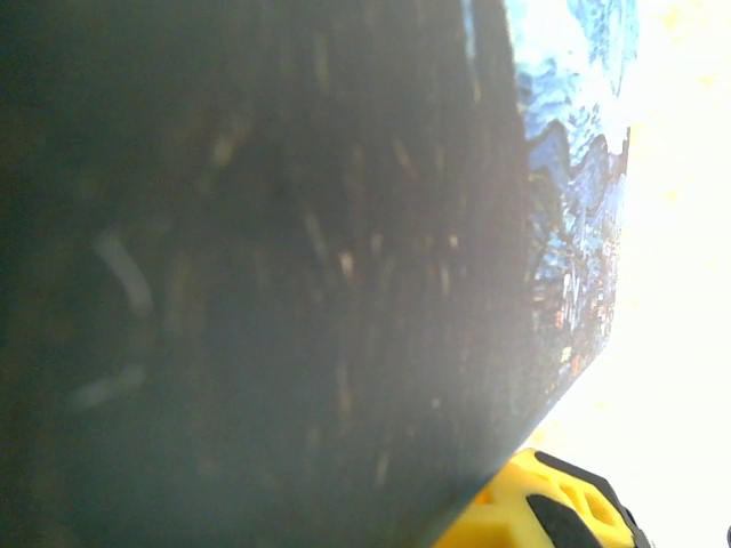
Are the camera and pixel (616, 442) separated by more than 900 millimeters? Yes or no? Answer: No.
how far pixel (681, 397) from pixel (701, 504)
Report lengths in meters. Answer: Approximately 0.128 meters.
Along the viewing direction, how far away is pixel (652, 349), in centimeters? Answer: Depth: 56.1 centimeters.
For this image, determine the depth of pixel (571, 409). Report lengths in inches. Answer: Somewhere near 23.5 inches.
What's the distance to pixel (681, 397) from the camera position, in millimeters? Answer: About 550 millimeters from the camera.
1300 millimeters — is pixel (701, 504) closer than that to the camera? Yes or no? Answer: Yes.
